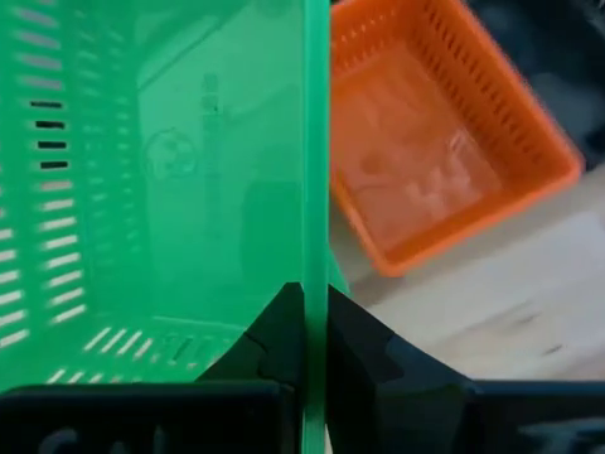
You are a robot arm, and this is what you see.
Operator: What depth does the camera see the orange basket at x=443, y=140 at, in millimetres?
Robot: about 283 mm
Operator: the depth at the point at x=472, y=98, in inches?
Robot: about 10.3 in
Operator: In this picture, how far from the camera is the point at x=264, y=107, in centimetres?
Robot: about 17.0 cm
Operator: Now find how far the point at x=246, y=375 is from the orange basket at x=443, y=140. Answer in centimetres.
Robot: about 25.8 cm
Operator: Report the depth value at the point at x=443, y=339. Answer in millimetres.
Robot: about 320 mm
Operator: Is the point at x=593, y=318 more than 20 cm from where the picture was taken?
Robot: yep
